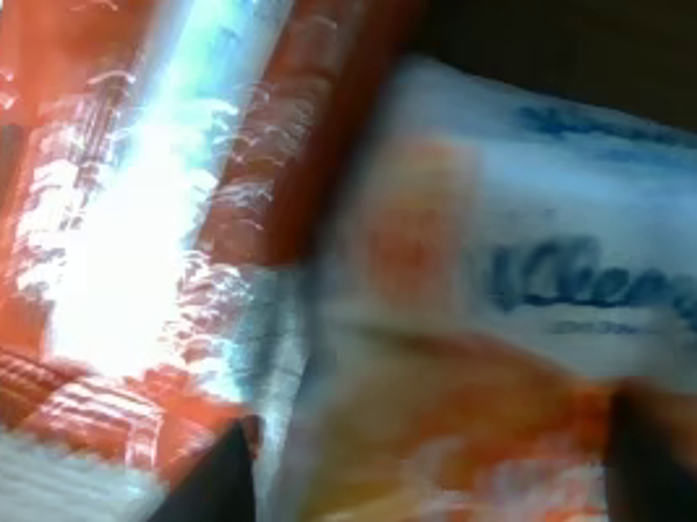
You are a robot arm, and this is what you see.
> Please compute the straight-line distance between the spot at (233, 244) and the spot at (426, 322). Give it in cm. Roughly is fine. Return JSON.
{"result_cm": 2}
> The spot at (565, 150) or the spot at (173, 429), which one's closer? Return JSON.
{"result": "spot at (565, 150)"}
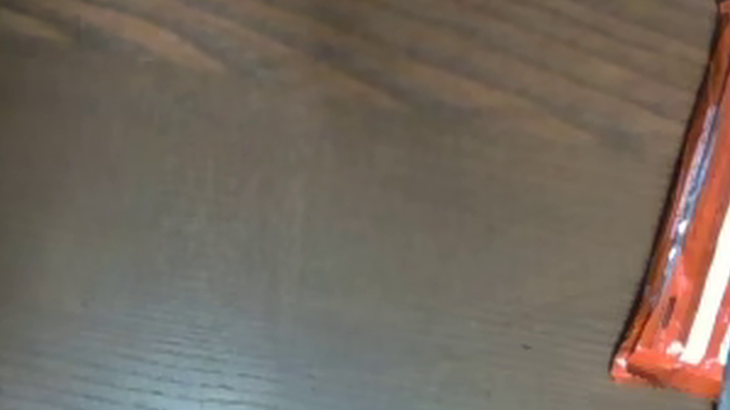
> Please compute the straight-line distance between the spot at (6, 125) and the spot at (548, 84). Give it in cm. Roughly is fine. Return JSON.
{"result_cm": 22}
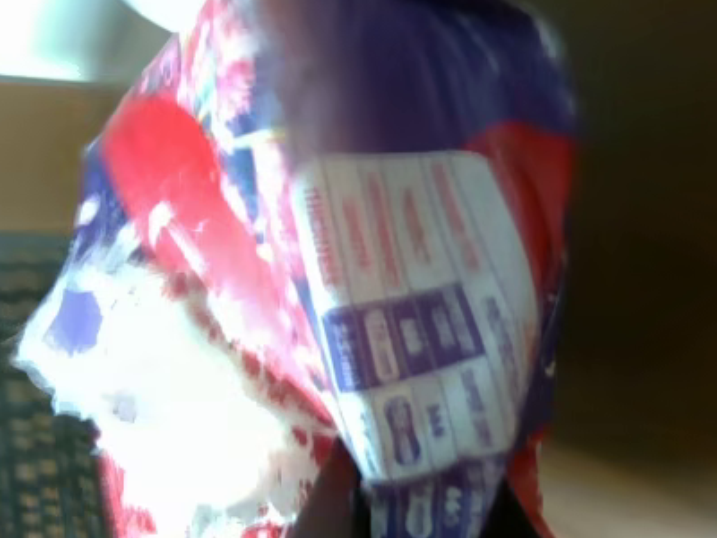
> Please compute the straight-line distance between the spot at (647, 273) and the spot at (633, 228). Give it in cm. Roughly is fine. Return JSON.
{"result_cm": 1}
